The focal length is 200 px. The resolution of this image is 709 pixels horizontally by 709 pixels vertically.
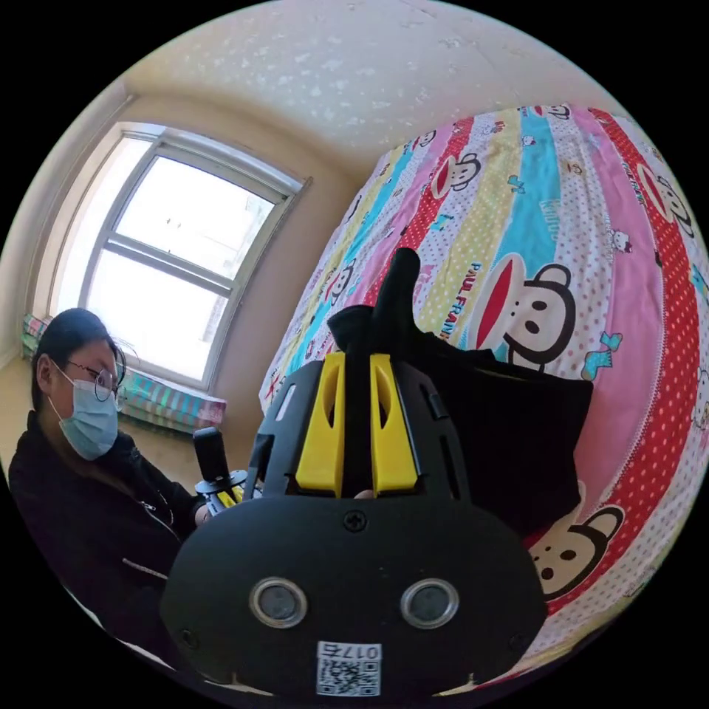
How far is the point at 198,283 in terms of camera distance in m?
1.13

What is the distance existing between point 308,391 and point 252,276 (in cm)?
136.2

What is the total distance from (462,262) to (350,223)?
2.290ft

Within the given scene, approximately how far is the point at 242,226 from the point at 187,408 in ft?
4.24

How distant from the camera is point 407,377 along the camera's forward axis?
0.10m

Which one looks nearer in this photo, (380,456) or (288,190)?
(380,456)

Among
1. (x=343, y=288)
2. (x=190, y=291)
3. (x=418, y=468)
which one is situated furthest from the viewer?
(x=190, y=291)

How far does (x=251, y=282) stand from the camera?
117.4 centimetres

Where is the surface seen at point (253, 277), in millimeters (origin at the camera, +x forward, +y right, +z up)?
(1171, -641, 532)

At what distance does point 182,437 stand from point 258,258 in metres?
1.36

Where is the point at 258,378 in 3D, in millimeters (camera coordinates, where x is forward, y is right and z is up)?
(1343, -659, -127)

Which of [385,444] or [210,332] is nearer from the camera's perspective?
[385,444]

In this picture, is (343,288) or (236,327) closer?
(343,288)

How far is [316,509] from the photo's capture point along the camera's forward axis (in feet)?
0.15

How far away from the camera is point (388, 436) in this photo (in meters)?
0.07

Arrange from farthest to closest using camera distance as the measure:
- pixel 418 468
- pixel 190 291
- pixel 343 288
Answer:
pixel 190 291
pixel 343 288
pixel 418 468

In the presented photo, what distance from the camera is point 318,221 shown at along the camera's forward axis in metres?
1.20

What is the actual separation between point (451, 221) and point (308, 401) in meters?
0.52

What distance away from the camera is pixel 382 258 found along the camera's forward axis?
563 mm

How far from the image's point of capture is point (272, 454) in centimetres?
6.5

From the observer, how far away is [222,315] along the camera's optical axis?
4.106 feet

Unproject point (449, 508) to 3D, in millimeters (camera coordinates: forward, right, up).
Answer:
(44, 27, -41)

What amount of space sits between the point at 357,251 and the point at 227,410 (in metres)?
1.33
